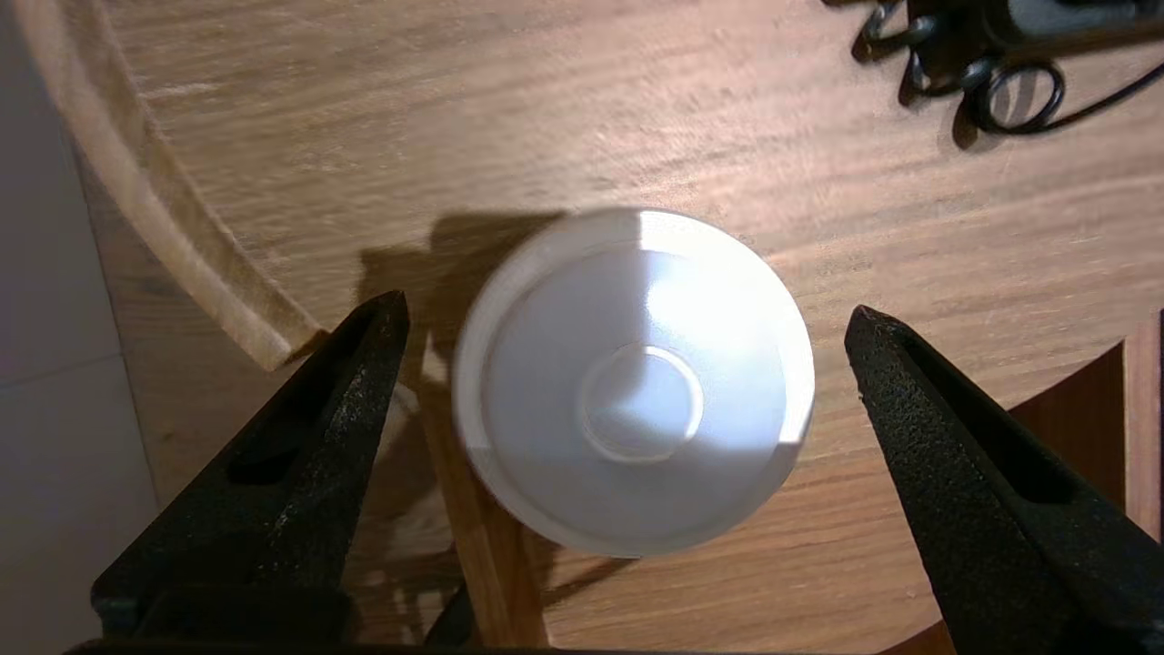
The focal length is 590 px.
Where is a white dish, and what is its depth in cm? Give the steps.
Location: (637, 383)
Edge pixels: (460, 339), (808, 426)
Size in the image = √((808 - 460)² + (426 - 339)²) = 359 px
Physical size ≈ 7.5 cm
Depth = focal length · physical size / size in the image = 590 · 7.5 / 359 = 12.3 cm
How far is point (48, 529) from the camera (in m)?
0.671
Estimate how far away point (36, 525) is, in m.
0.660
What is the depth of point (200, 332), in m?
0.764
